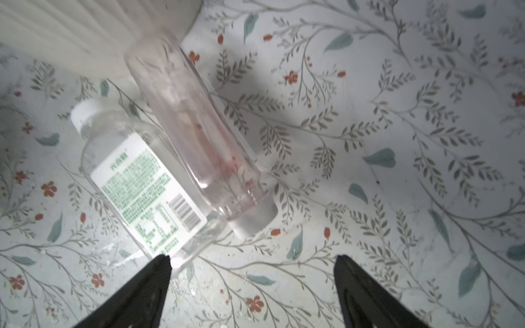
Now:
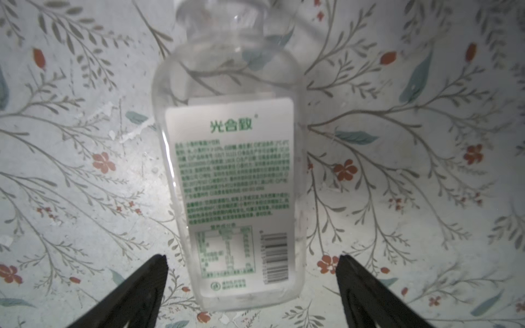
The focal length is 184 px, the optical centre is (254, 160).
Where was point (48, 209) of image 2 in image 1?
[53, 309]
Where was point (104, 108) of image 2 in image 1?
[108, 247]
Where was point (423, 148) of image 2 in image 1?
[309, 293]
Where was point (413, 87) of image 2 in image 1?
[294, 250]
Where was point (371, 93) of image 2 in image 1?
[267, 252]
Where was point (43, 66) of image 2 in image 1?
[83, 220]
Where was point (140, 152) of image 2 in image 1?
[121, 276]
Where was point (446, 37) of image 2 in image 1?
[309, 224]
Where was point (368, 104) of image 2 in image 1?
[266, 259]
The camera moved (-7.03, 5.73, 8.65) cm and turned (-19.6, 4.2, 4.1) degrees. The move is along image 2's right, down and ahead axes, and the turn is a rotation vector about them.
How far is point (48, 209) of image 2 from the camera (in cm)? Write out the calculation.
In image 1: (53, 309)
Lens distortion: small, but non-square pixels can throw off triangulation
Estimated depth ≈ 12.9 cm
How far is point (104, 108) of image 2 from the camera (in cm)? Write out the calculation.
In image 1: (108, 247)
Lens distortion: small, but non-square pixels can throw off triangulation
Estimated depth ≈ 11.2 cm
